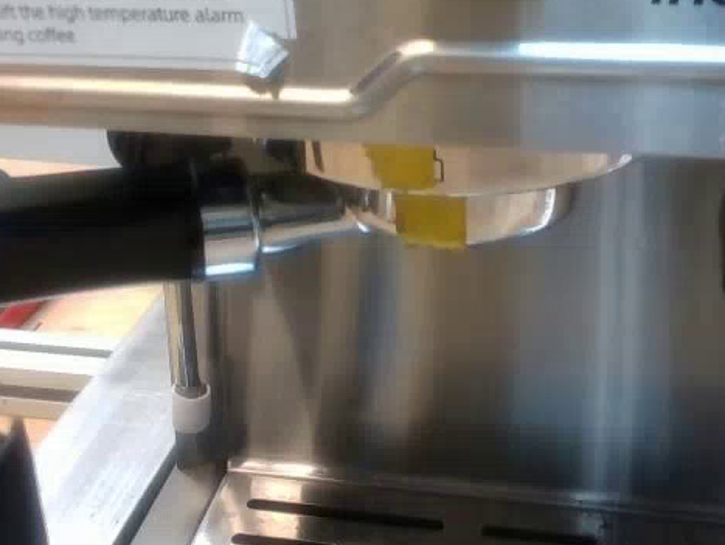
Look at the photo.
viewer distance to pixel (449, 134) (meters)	0.149
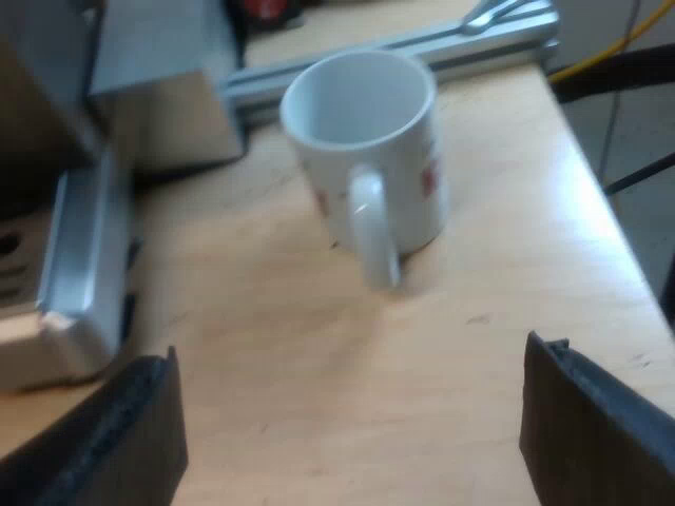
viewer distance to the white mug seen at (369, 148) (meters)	0.308
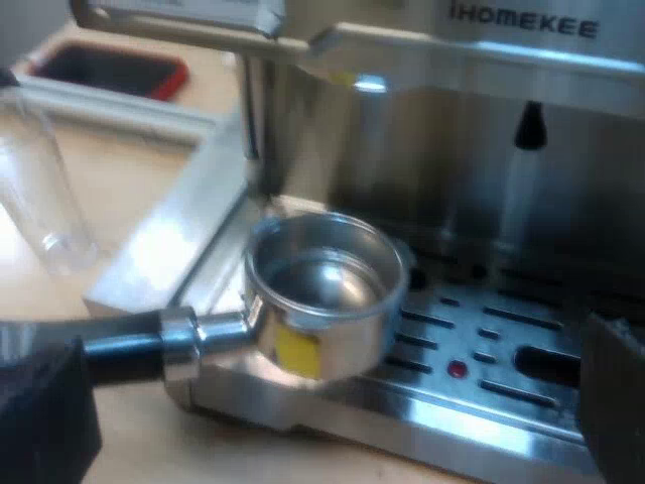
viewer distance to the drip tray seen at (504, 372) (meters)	0.310
